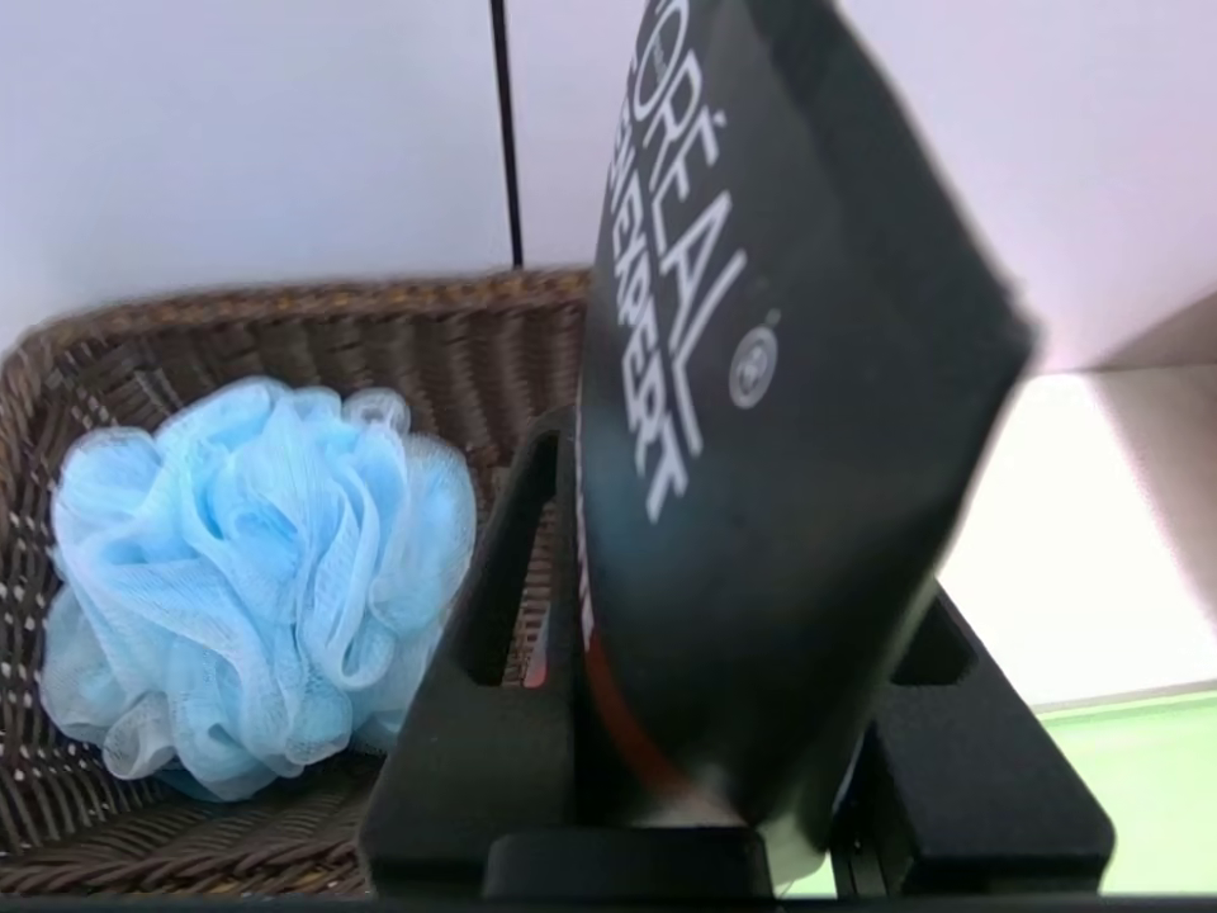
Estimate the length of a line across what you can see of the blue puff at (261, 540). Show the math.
Real size ≈ 13.3 cm
Edges: (243, 797), (273, 380)
Apparent size = √((273 - 243)² + (797 - 380)²) = 418 px
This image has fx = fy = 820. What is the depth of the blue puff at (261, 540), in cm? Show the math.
Depth = focal length · real size / apparent size = 820 · 13.3 / 418 = 26.1 cm
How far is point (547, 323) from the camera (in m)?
0.316
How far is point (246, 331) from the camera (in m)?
0.297
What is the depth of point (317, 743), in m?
0.242
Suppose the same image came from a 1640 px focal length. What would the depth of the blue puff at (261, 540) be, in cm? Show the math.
Depth = focal length · real size / apparent size = 1640 · 13.3 / 418 = 52.2 cm
